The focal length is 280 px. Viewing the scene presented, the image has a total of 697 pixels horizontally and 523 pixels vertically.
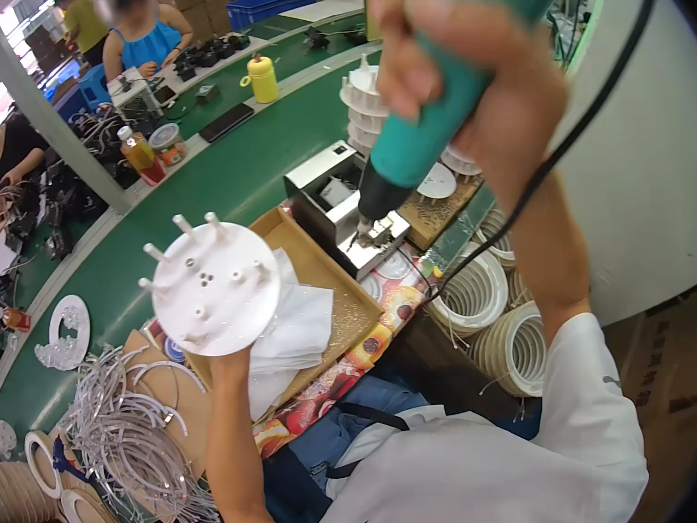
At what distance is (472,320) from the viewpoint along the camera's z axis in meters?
0.605

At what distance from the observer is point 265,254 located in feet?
0.687

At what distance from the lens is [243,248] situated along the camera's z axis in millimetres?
208

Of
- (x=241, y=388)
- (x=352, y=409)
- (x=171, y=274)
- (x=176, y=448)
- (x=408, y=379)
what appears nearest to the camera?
(x=171, y=274)

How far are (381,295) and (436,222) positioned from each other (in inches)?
7.80

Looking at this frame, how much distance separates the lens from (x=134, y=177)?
0.580m

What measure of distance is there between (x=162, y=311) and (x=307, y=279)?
0.338 metres

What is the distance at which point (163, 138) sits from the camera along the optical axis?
53.7 cm

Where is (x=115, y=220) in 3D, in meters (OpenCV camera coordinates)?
(-0.590, -0.102, 0.535)

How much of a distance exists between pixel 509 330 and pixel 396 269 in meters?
0.299

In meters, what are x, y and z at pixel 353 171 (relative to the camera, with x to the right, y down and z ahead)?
(0.011, -0.164, 0.500)

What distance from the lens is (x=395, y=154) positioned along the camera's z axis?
134mm

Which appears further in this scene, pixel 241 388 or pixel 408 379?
pixel 408 379

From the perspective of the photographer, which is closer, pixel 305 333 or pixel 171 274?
pixel 171 274

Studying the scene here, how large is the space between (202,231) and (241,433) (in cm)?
22.3

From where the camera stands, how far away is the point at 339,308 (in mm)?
485

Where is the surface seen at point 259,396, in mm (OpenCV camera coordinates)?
(-142, 226, 415)

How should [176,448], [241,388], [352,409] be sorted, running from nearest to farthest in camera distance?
[241,388], [176,448], [352,409]

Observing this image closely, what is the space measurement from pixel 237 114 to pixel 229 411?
0.729 m

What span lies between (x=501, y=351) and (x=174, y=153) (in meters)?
0.897

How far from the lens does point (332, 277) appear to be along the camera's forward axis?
0.494 m

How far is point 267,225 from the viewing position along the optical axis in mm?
523

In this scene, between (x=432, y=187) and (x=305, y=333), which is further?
(x=432, y=187)
